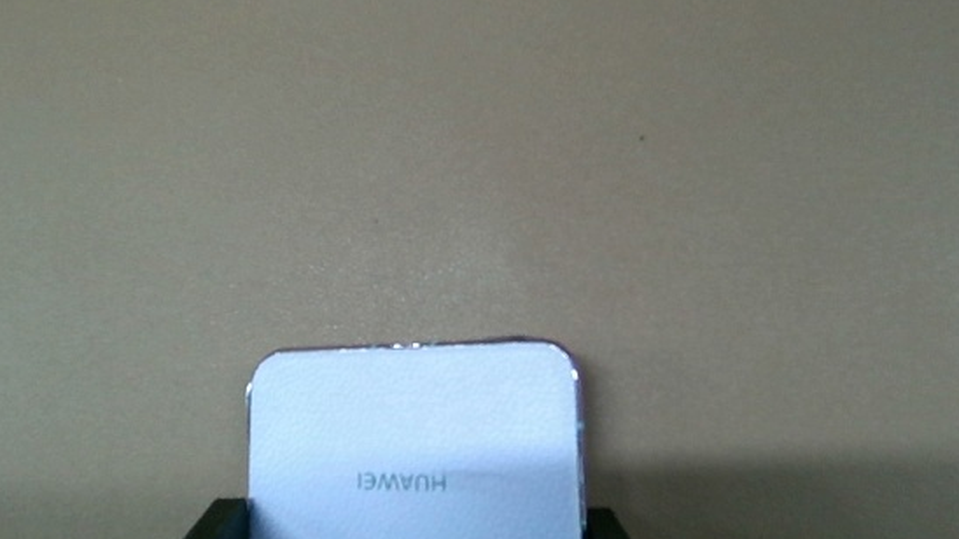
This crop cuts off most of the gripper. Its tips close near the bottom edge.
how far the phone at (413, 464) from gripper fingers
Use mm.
31
